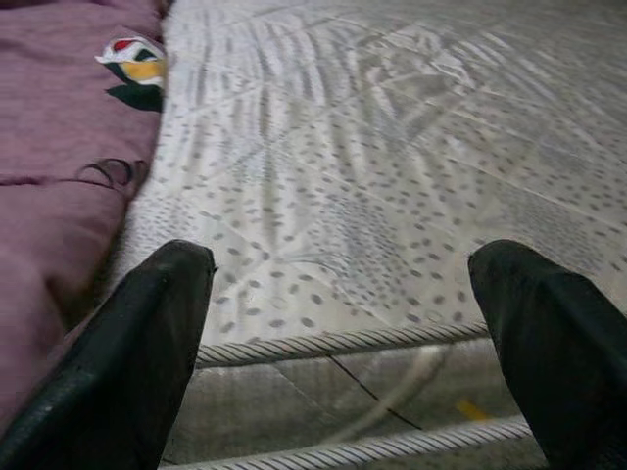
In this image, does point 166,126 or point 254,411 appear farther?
point 166,126

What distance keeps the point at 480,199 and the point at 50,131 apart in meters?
0.344

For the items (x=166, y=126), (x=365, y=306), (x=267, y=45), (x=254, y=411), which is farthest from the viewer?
(x=267, y=45)

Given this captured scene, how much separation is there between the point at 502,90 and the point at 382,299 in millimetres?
393

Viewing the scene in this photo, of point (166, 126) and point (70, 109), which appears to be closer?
point (70, 109)

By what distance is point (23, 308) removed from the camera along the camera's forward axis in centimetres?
19.2

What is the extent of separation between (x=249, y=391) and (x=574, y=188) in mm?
327

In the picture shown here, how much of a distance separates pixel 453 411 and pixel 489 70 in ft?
1.601

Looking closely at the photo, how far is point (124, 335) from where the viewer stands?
61mm

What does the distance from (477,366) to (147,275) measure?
0.720ft

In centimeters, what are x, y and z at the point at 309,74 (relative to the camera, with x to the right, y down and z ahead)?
(-0.7, -19.1, 49.3)

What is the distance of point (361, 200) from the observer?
1.056 ft

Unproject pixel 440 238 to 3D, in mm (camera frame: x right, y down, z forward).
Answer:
(92, 6, 295)

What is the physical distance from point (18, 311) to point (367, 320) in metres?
0.180

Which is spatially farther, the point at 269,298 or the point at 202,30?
the point at 202,30

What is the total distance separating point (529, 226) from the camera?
0.314 m

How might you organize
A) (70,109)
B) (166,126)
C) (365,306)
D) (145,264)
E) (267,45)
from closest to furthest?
(145,264) < (365,306) < (70,109) < (166,126) < (267,45)

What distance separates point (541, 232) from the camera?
31.0 centimetres

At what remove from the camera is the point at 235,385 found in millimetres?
215

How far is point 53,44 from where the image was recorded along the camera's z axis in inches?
16.53

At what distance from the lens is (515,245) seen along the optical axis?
0.302 feet

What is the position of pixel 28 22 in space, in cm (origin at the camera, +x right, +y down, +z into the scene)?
(-32.7, -23.9, 46.2)

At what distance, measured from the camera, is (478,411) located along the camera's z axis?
0.245m
